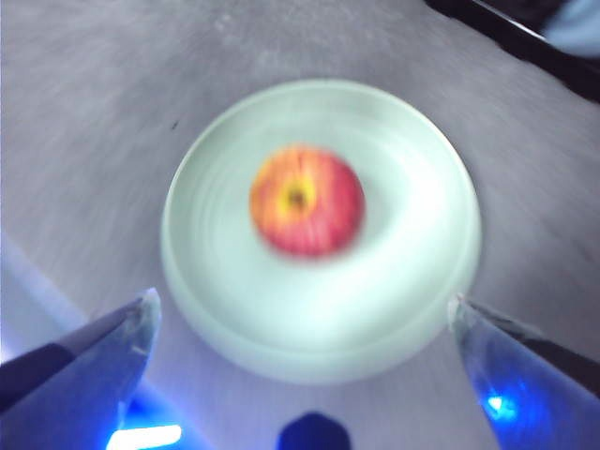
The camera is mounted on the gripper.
Q1. Tell me the sideways offset of the green plate at (340, 318) relative to the end effector. Reply in plain English.
A1. The arm's lateral step to align the jaws with the green plate at (340, 318) is 2.2 centimetres right.

Q2. Give me the fingertip distance to the apple at (307, 197). Reply in plain English.
A2. Measured from the fingertips, the apple at (307, 197) is 10.4 centimetres away.

Q3. I'd like to know the vertical offset, gripper frame, from my fingers' line to the green plate at (340, 318). Reply in plain English.
A3. The up/down move of the end effector in its own frame that lines it up with the green plate at (340, 318) is 8.3 centimetres down.

